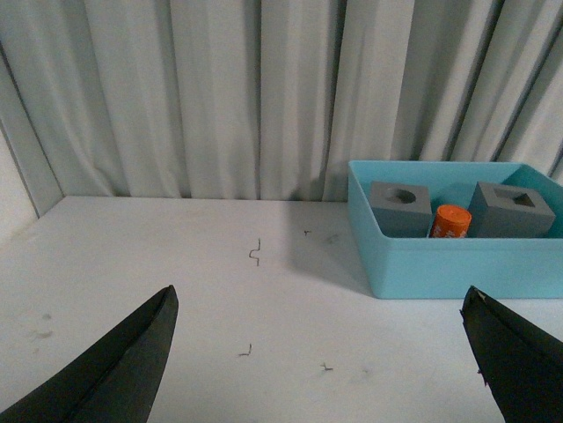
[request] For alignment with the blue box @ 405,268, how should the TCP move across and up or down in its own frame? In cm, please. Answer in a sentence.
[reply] It's 14 centimeters right and 20 centimeters down.
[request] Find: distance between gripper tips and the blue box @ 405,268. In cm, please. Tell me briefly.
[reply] Roughly 36 centimeters.
